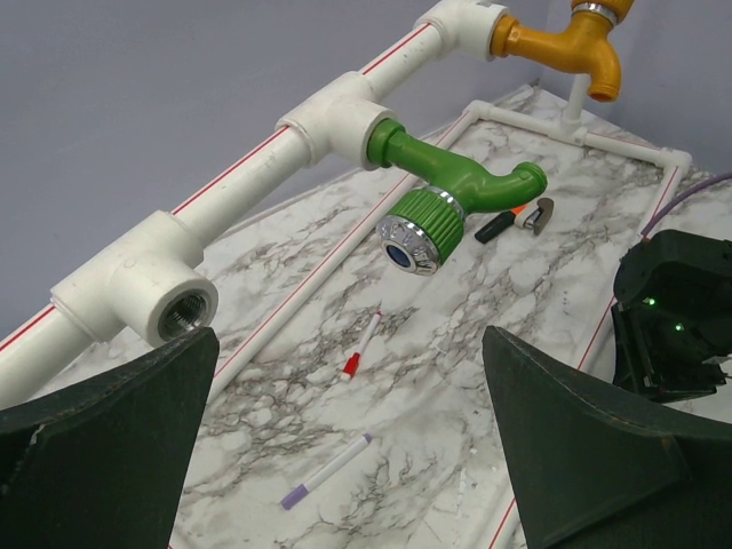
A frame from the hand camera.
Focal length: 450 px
In pixel coordinates with the origin at the top-left and y increasing downward, which has the smaller y value: the empty tee joint @ column 173, row 302 or the purple-tipped pen @ column 326, row 471?
Answer:
the empty tee joint
Swiping the empty tee joint @ column 173, row 302 toward the gripper: left or right, from the camera's view?
Answer:
right
Compared with the empty tee joint @ column 173, row 302, which side edge of the frame is the mustard-orange faucet @ column 561, row 47 farther from, right or left?
Answer:
left
If the image is revealed gradually from the bottom up, which of the empty tee joint @ column 173, row 302 or the mustard-orange faucet @ column 561, row 47 appears first?
Answer:
the empty tee joint
Someone says the empty tee joint @ column 173, row 302 is nearer to the camera than the mustard-orange faucet @ column 561, row 47. Are they right?
Answer:
yes
To measure how far the green faucet @ column 458, row 189 is from the gripper, holding the tape's zero end at the green faucet @ column 458, row 189, which way would the tape run as seen from the camera, right or left?
Answer:
left
